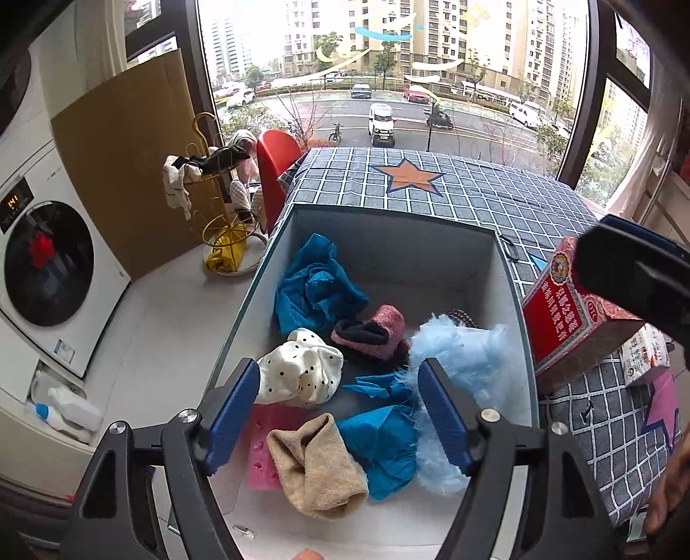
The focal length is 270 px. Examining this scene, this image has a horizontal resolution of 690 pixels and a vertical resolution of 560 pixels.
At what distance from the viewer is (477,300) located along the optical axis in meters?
0.25

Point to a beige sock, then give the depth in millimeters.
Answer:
[320,467], 135 millimeters

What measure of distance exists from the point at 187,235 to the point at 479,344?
1.27 metres

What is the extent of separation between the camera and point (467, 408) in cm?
7.3

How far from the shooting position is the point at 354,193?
0.43 metres

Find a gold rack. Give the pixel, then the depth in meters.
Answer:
(220,206), 1.080 meters

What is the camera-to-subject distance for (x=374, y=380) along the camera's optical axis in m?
0.19

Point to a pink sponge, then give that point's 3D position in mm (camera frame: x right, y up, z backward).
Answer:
(263, 455), at (-52, -114, -156)

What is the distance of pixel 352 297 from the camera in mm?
241

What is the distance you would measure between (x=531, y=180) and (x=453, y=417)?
0.71 m

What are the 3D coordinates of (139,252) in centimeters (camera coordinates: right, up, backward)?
(-94.0, 19.9, -98.8)

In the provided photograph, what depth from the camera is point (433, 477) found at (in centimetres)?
14.3

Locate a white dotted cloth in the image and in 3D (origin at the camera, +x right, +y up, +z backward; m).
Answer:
(302, 372), at (-0.023, -0.050, -0.163)

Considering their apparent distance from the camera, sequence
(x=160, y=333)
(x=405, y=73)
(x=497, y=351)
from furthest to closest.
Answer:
1. (x=160, y=333)
2. (x=405, y=73)
3. (x=497, y=351)

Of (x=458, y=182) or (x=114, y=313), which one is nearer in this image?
(x=458, y=182)

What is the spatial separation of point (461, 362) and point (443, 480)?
0.290 ft

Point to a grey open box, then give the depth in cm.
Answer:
(390, 241), 25.5 cm

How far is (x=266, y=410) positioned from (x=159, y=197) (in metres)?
1.11

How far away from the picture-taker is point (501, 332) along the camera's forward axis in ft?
0.49

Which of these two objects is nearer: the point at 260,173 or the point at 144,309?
the point at 260,173

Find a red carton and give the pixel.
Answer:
[569, 309]

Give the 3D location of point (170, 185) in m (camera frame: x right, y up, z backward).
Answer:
(-0.543, 0.354, -0.679)

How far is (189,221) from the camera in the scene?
3.419 feet
